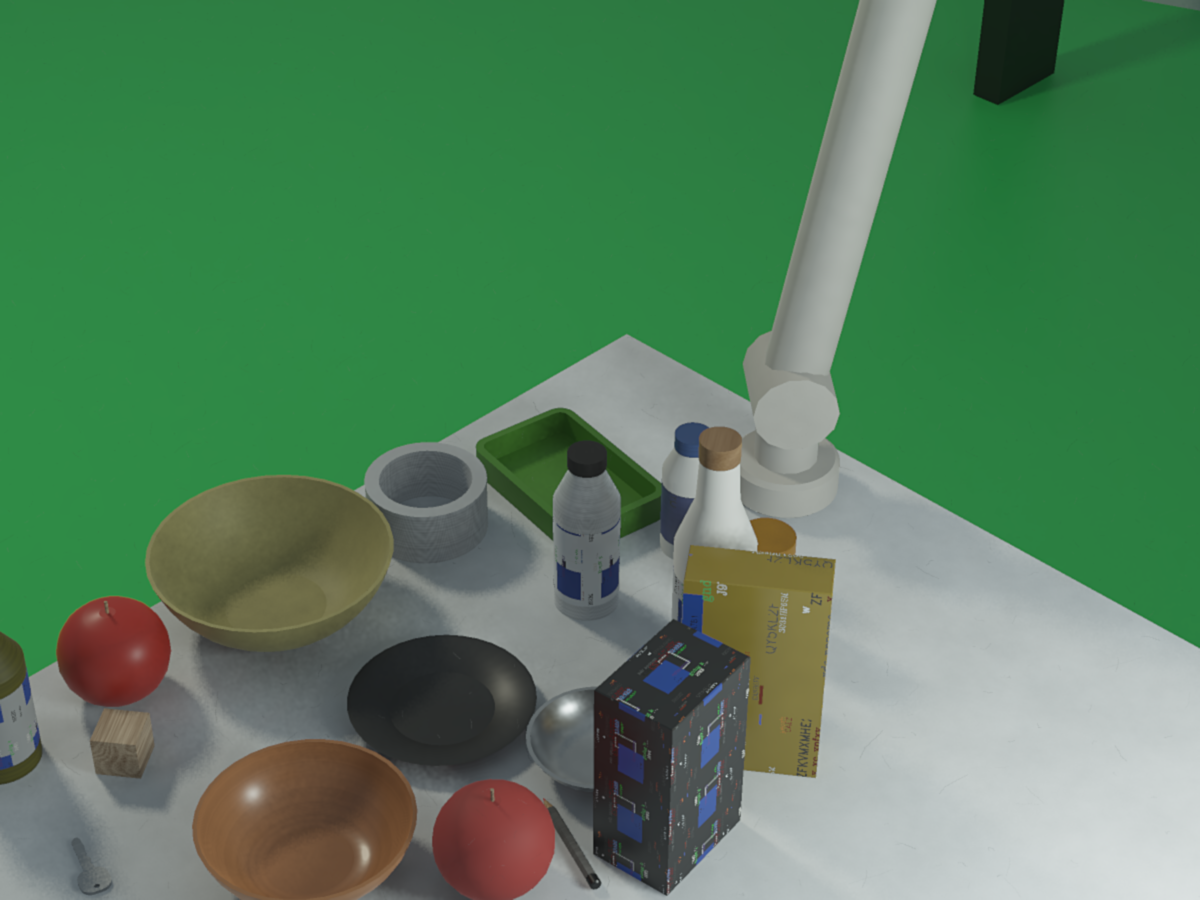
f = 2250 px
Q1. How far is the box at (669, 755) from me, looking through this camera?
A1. 1.45 metres.

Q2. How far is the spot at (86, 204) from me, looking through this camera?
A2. 3.88 metres.

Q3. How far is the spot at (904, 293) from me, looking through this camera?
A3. 3.67 metres.

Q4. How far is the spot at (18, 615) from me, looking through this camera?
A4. 3.02 metres.

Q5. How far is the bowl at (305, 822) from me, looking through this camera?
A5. 1.58 metres.

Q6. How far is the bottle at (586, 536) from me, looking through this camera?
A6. 1.71 metres.

